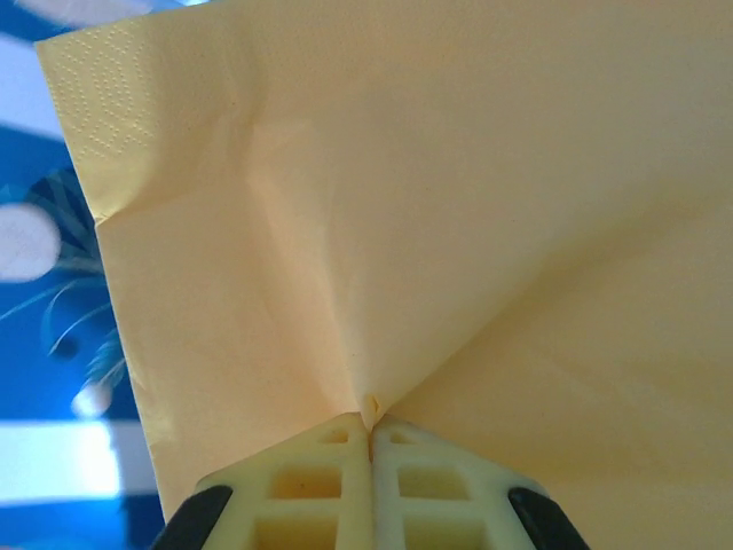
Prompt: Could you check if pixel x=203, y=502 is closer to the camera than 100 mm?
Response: Yes

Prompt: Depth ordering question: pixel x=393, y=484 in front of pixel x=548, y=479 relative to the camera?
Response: Yes

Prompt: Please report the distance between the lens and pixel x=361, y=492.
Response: The camera is 62 mm from pixel x=361, y=492.

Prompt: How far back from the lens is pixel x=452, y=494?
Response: 72 mm from the camera.

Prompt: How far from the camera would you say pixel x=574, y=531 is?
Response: The depth is 55 mm.

